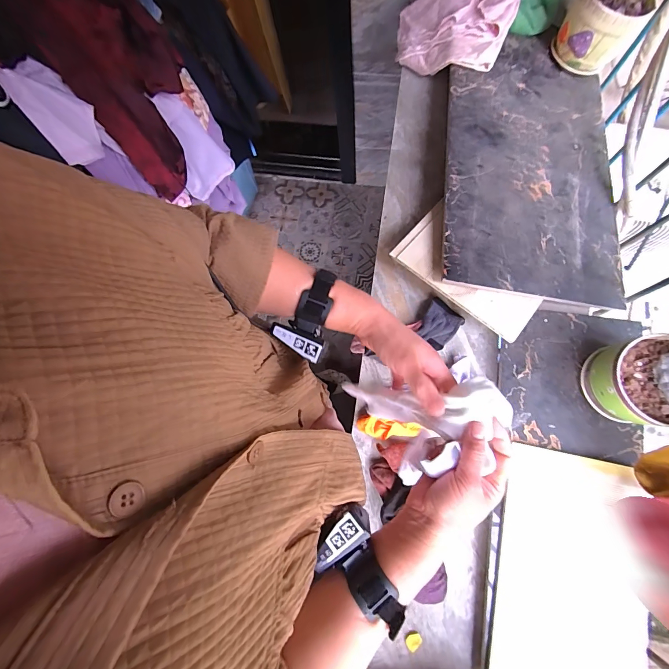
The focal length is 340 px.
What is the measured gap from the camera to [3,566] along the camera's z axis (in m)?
0.131

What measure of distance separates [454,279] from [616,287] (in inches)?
11.86

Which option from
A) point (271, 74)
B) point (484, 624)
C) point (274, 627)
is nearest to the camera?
point (274, 627)

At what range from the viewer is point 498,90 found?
0.702 m

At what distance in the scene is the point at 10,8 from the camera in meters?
0.515

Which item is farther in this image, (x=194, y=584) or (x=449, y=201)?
(x=449, y=201)

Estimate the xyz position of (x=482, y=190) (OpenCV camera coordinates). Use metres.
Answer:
(0.276, -0.269, 0.627)

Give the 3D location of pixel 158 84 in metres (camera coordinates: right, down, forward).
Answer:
(-0.347, -0.492, 0.661)

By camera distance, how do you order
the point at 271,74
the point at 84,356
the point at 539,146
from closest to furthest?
the point at 84,356, the point at 539,146, the point at 271,74

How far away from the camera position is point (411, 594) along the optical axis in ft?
1.024

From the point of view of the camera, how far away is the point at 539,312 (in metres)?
0.588

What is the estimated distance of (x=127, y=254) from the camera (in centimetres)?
20.8

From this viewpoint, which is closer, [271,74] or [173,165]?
[173,165]

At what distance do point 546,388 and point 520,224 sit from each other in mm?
295

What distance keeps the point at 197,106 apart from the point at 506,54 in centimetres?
71.2

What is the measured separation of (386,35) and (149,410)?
118.1 cm

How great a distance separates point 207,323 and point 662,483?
0.631 metres

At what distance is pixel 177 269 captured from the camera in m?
0.246

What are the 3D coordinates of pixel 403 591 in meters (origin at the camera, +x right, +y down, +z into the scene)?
(0.063, 0.237, 0.309)

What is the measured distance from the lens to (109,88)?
2.009 feet

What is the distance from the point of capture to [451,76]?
2.314 feet

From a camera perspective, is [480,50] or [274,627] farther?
[480,50]

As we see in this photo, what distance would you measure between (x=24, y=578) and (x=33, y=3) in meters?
0.806
